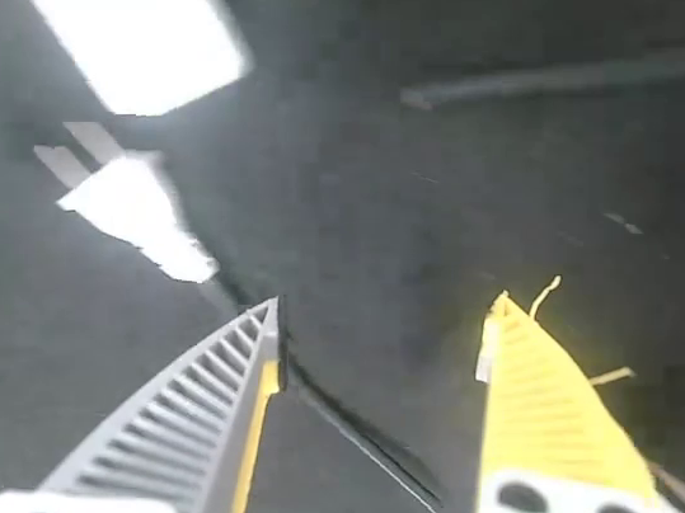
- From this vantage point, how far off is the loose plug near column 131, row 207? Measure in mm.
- 176 mm
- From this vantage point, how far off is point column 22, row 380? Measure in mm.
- 206 mm
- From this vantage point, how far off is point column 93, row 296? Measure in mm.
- 191 mm
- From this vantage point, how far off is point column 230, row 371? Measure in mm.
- 103 mm
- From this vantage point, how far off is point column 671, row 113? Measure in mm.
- 164 mm
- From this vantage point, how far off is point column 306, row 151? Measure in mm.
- 168 mm
